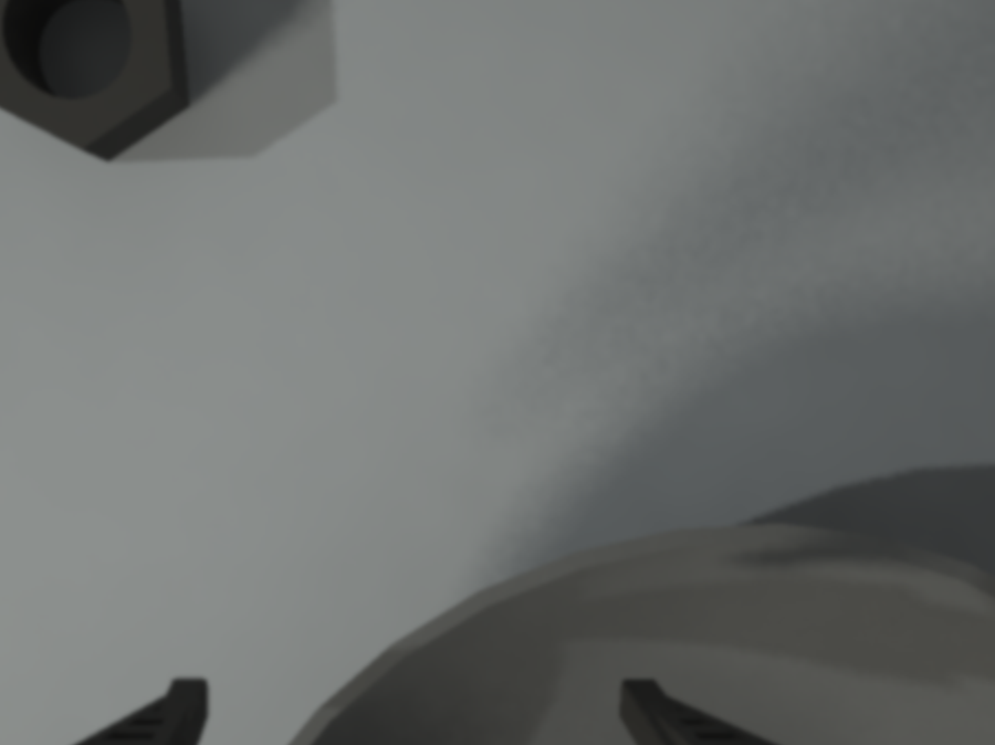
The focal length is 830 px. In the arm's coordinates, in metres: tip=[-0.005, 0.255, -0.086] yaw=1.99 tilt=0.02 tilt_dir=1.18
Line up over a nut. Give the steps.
Nut: at (21, 18)
Spot straight below the gripper: (409, 662)
Error right in the image ≈ -0.067 m
Error up in the image ≈ 0.108 m
Image right, in the arm's axes = (cos(yaw), sin(yaw)) = (cos(1.99), sin(1.99)) = (-0.407, 0.913)
Image up, in the arm's axes = (-sin(yaw), cos(yaw)) = (-0.913, -0.407)
Move = error right * image right + error up * image up = -0.067 * (-0.407, 0.913) + 0.108 * (-0.913, -0.407) = (-0.071, -0.105) m
New position = tip + move = (-0.005, 0.255) + (-0.071, -0.105) = (-0.076, 0.150) m
Length of the move = sqrt((-0.071)^2 + (-0.105)^2) = 0.127 m
Lined up already (within 0.02 m)? 0.127 >= 0.02, so no
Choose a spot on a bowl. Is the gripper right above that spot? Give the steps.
Bowl: at (724, 635)
Spot straight below the gripper: (409, 662)
Error right in the image ≈ 0.065 m
Error up in the image ≈ -0.004 m
Image right, in the arm's axes = (cos(yaw), sin(yaw)) = (cos(1.99), sin(1.99)) = (-0.407, 0.913)
Image up, in the arm's axes = (-sin(yaw), cos(yaw)) = (-0.913, -0.407)
Move = error right * image right + error up * image up = 0.065 * (-0.407, 0.913) + (-0.004) * (-0.913, -0.407) = (-0.023, 0.061) m
New position = tip + move = (-0.005, 0.255) + (-0.023, 0.061) = (-0.028, 0.316) m
Length of the move = sqrt((-0.023)^2 + 0.061^2) = 0.065 m
Lined up (within 0.02 m)? 0.065 >= 0.02, so no
